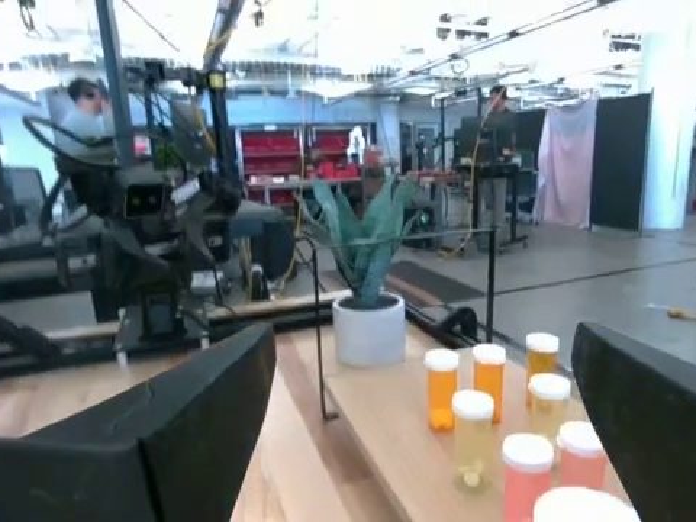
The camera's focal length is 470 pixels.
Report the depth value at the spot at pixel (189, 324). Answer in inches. 28.4 inches
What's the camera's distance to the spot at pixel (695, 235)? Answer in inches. 189.5 inches
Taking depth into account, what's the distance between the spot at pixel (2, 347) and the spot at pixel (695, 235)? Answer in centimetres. 595.9 centimetres
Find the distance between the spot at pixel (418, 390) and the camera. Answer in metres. 0.455 metres
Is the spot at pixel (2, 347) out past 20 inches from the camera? yes
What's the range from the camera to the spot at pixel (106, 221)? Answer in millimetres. 570 millimetres
